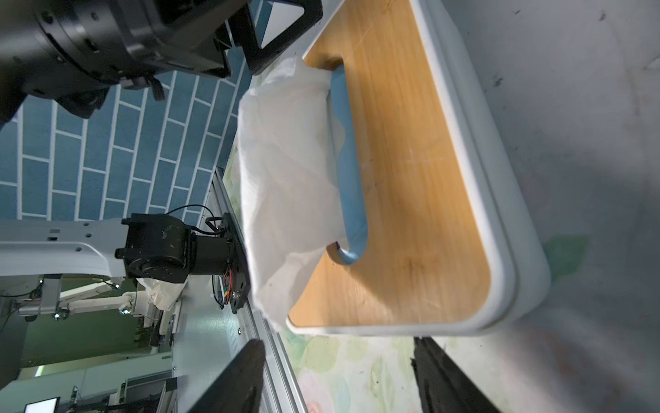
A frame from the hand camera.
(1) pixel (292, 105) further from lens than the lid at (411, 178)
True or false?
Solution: True
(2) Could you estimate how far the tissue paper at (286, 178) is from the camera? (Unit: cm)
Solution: 11
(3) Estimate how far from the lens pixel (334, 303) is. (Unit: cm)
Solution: 11
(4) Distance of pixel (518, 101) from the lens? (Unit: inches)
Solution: 5
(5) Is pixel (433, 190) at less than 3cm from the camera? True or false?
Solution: False
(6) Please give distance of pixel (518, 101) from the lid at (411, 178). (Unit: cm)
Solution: 9
